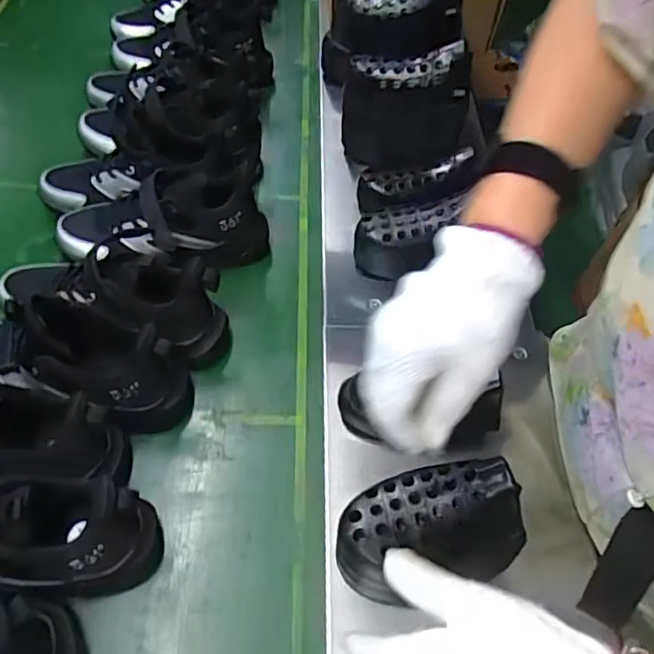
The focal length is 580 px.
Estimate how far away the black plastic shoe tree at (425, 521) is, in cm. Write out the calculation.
Opposite edges: (336, 560), (520, 504)
True size: about 14.5 cm
Size in pixels = sqrt((520 - 336)^2 + (560 - 504)^2) = 192 px
Distance = focal length * true size / size in pixels = 580 * 14.5 / 192 = 43.8 cm
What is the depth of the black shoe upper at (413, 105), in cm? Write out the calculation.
Opposite edges: (463, 40), (349, 162)
True size: about 21.1 cm
Size in pixels = sqrt((463 - 349)^2 + (162 - 40)^2) = 167 px
Distance = focal length * true size / size in pixels = 580 * 21.1 / 167 = 73.3 cm
